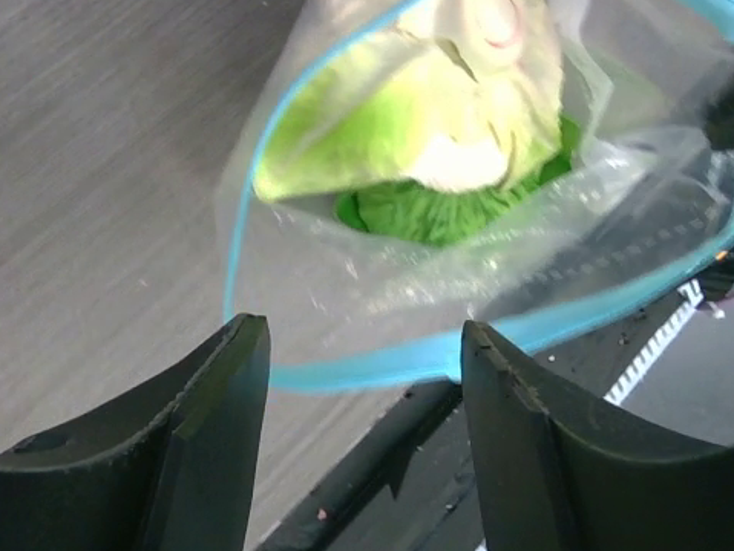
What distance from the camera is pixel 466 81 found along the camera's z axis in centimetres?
20.5

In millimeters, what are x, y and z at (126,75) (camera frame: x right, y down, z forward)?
(-124, -103, 307)

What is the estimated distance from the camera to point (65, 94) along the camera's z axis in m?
0.30

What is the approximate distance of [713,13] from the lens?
0.16 m

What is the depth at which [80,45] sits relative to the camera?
0.29 meters

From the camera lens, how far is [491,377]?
117mm

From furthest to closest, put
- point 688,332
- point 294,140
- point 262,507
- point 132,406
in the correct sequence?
point 688,332 > point 262,507 > point 294,140 > point 132,406

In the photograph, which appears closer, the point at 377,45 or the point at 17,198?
the point at 377,45

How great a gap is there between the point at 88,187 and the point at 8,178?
0.116 ft

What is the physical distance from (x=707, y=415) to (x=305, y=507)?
1.346ft

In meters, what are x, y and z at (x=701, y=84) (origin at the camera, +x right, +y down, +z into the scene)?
(0.100, -0.057, 0.176)

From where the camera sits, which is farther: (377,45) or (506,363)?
(377,45)

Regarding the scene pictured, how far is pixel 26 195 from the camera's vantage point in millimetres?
296

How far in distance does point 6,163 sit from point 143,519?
0.28m

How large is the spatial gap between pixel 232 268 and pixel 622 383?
13.97 inches

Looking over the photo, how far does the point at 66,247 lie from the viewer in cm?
30.8

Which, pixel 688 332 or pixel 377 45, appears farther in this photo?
pixel 688 332

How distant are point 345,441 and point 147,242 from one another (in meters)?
0.18

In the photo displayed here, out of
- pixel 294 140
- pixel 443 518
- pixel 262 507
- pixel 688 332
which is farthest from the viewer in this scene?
pixel 688 332

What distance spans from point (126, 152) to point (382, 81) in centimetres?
17.0

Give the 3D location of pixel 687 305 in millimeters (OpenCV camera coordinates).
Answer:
(290, 27, 537)

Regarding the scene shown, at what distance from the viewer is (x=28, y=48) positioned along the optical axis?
28.6cm

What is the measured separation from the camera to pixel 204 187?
0.33 m
